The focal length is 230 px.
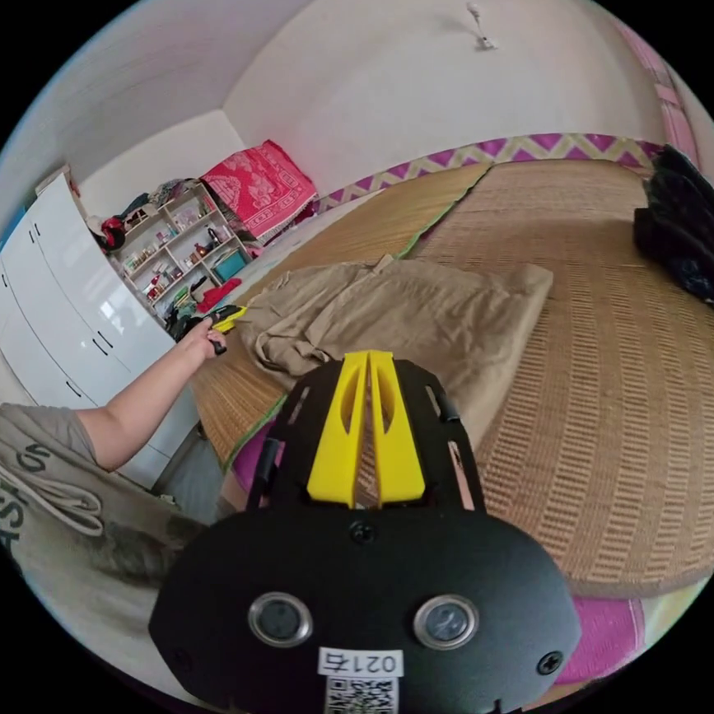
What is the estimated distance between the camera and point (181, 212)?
6.060ft

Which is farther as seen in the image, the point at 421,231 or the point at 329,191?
the point at 329,191

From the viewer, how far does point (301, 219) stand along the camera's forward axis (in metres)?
2.356

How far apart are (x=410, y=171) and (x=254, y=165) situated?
65.17 inches

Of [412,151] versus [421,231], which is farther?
[412,151]

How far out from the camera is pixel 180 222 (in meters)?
1.862

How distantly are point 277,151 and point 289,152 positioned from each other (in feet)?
0.460

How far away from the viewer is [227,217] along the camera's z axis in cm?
203.1

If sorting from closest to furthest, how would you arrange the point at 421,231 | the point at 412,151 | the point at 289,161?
the point at 421,231 < the point at 412,151 < the point at 289,161

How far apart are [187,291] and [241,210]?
1.021m

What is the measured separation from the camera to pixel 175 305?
6.627 feet

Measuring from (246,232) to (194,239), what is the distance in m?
0.631

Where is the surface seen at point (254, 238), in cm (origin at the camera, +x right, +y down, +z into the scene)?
(-104.0, -117.7, 206.9)

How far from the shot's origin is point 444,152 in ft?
4.225

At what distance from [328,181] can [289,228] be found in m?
0.657

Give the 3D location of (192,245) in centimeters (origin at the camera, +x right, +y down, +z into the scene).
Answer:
(-178.9, -117.6, 201.4)

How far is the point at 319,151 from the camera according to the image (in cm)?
183.0

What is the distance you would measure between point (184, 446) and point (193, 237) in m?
2.270

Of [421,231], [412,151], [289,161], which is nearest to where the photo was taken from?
[421,231]

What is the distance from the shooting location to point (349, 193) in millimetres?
2048

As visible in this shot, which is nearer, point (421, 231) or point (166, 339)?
point (421, 231)

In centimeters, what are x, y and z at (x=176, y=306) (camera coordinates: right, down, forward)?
(-183.6, -49.8, 196.0)

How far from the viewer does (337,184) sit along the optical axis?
2.041 meters
